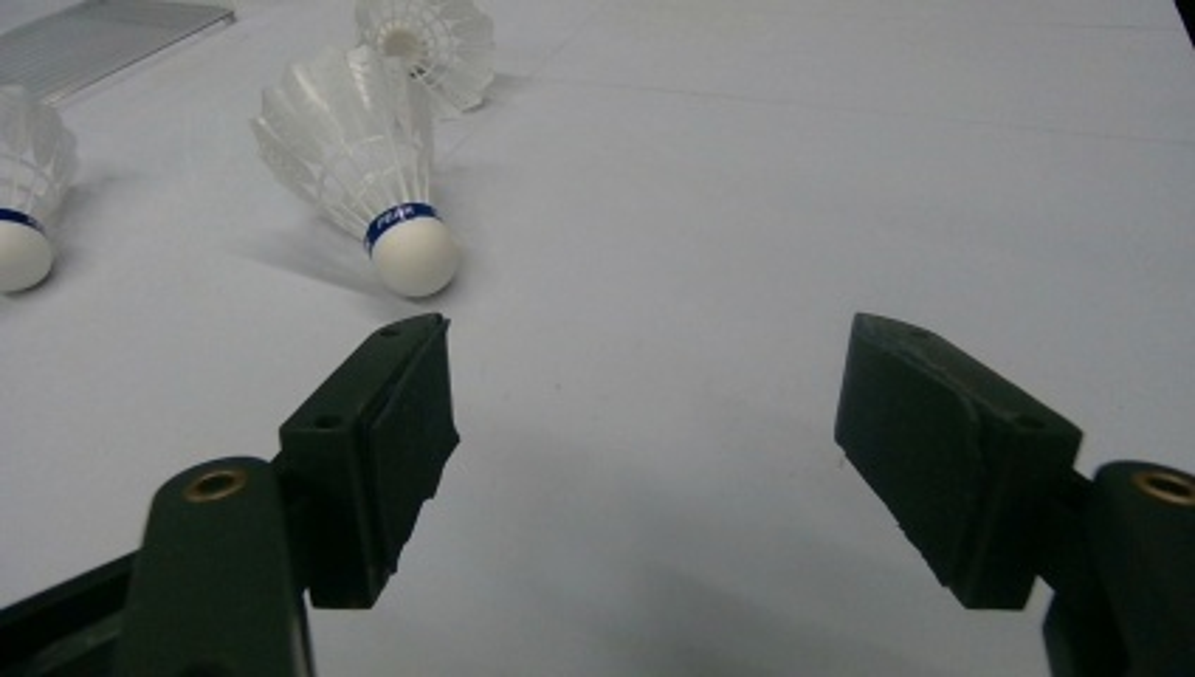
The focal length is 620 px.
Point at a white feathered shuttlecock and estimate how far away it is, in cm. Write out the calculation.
Location: (342, 125)
Endpoints: (285, 73), (447, 230)
Size in the image = √((447 - 285)² + (230 - 73)²) = 226 px
Real size ≈ 7.3 cm
Depth = focal length × real size / size in the image = 620 × 7.3 / 226 = 20.0 cm
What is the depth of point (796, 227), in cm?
20.7
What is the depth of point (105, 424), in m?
0.17
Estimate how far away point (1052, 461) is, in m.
0.07
